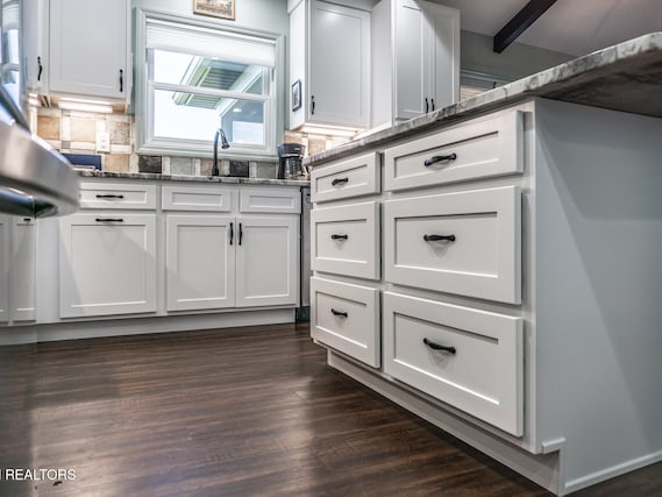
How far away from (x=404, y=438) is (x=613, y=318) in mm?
640

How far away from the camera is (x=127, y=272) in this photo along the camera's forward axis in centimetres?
284

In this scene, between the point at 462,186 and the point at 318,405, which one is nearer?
the point at 462,186

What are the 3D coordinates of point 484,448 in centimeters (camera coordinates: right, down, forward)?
(40, 53, 125)

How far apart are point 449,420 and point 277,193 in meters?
2.15

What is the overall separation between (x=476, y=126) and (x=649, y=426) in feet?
2.86

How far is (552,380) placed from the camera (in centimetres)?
104

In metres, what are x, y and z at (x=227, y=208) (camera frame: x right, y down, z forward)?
(-0.66, -0.25, 3.08)

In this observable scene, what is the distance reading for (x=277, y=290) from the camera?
10.5ft

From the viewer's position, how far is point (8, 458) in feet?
1.53

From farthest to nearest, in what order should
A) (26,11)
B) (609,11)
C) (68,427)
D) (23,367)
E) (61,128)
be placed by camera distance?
1. (609,11)
2. (61,128)
3. (68,427)
4. (26,11)
5. (23,367)

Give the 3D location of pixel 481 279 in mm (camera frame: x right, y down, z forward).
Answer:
(363, 76, 1148)

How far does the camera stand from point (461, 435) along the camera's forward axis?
1.33 m

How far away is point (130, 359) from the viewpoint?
7.55 feet

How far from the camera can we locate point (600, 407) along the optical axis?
1.11m

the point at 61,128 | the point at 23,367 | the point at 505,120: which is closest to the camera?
the point at 23,367

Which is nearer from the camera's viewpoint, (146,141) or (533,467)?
(533,467)

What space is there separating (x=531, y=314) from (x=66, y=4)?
328 cm

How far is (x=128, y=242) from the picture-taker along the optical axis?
285 centimetres

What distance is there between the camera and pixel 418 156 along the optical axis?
4.58ft

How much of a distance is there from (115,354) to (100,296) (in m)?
0.52

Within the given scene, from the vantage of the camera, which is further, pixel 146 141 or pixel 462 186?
pixel 146 141

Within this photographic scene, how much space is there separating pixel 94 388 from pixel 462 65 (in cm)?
424
